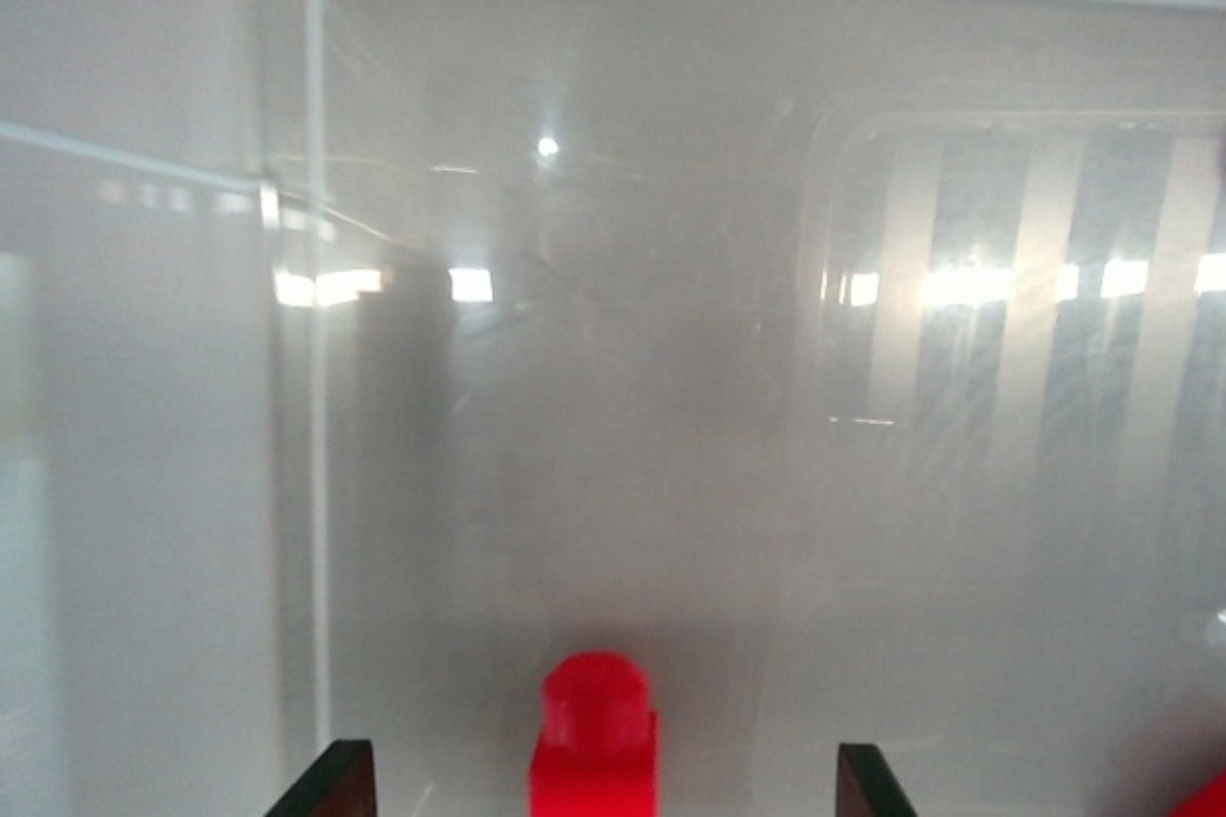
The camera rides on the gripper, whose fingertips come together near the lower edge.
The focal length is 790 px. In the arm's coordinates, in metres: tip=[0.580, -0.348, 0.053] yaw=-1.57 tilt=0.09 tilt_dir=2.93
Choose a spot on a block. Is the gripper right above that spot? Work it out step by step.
Block: at (594, 781)
Going straight down, the gripper lands at: (614, 726)
Error right in the picture ≈ -0.005 m
Error up in the picture ≈ -0.010 m
Picture right, in the arm's axes = (cos(yaw), sin(yaw)) = (cos(-1.57), sin(-1.57)) = (0.001, -1.000)
Picture up, in the arm's axes = (-sin(yaw), cos(yaw)) = (1.000, 0.001)
Move = error right × picture right + error up × picture up = -0.005 × (0.001, -1.000) + (-0.010) × (1.000, 0.001) = (-0.010, 0.005) m
Target = tip + move = (0.580, -0.348) + (-0.010, 0.005) = (0.570, -0.343) m
Length of the move = √((-0.010)² + 0.005²) = 0.011 m
Lined up (within 0.02 m)? 0.011 < 0.02, so yes
